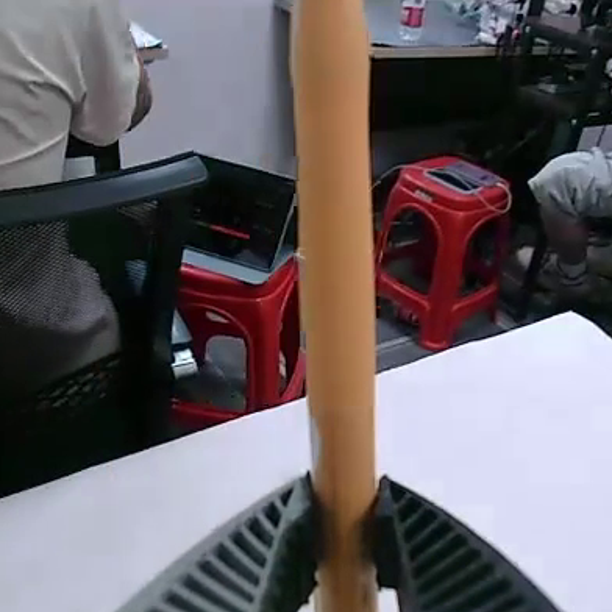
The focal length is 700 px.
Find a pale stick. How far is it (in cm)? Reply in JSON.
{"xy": [328, 35], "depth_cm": 10.4}
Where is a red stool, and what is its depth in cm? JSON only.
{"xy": [459, 199], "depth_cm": 223.0}
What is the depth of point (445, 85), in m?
2.681
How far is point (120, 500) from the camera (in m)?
0.532
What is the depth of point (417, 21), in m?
2.411
